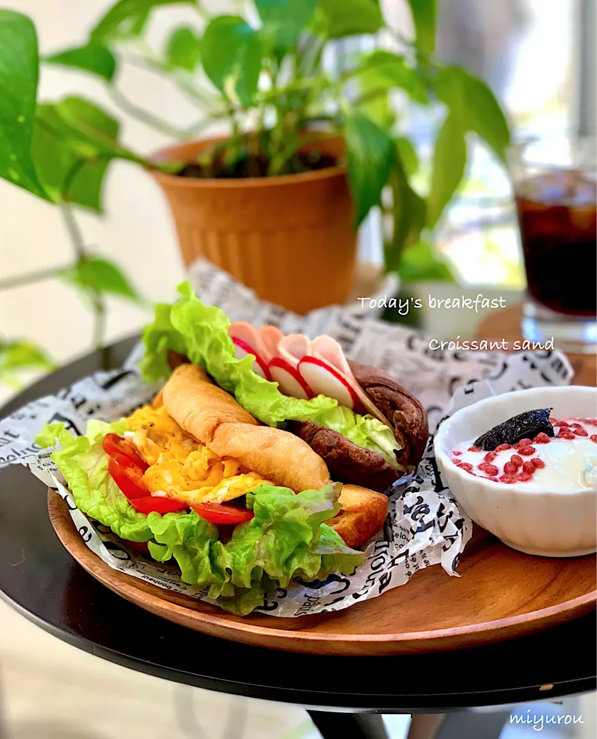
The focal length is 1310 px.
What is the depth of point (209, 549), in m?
0.541
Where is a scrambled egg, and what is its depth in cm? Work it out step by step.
Location: (185, 461)
Edges: (127, 424), (240, 495)
Size in the image = √((240 − 127)² + (495 − 424)²) = 133 px
True size ≈ 5.9 cm
Depth = focal length × true size ÷ size in the image = 1310 × 5.9 ÷ 133 = 58.1 cm
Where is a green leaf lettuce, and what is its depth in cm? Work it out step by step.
Location: (196, 538)
Edges: (36, 440), (351, 571)
Size in the image = √((351 − 36)² + (571 − 440)²) = 341 px
True size ≈ 14.1 cm
Depth = focal length × true size ÷ size in the image = 1310 × 14.1 ÷ 341 = 54.2 cm
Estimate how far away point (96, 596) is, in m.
0.556
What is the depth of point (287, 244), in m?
0.840
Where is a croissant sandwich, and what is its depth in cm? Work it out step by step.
Location: (217, 494)
Edges: (46, 428), (362, 553)
Size in the image = √((362 − 46)² + (553 − 428)²) = 340 px
True size ≈ 14.6 cm
Depth = focal length × true size ÷ size in the image = 1310 × 14.6 ÷ 340 = 56.3 cm
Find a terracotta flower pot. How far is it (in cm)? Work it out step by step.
Location: (269, 228)
Edges: (152, 173), (354, 263)
Size in the image = √((354 − 152)² + (263 − 173)²) = 221 px
True size ≈ 14.2 cm
Depth = focal length × true size ÷ size in the image = 1310 × 14.2 ÷ 221 = 84.2 cm
